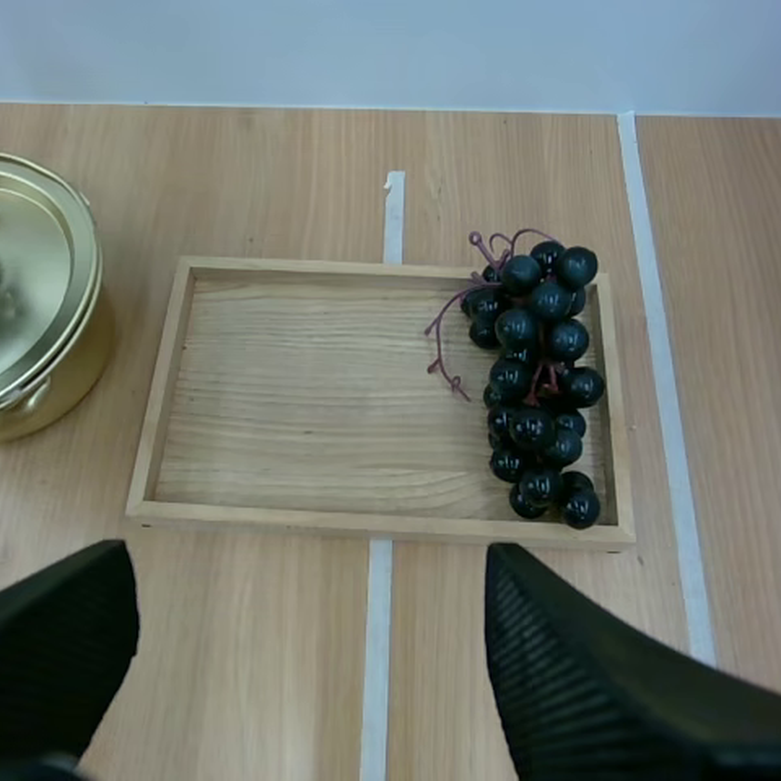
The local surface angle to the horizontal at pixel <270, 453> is 1°.
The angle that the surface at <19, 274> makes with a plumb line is 84°.
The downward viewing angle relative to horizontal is 67°.
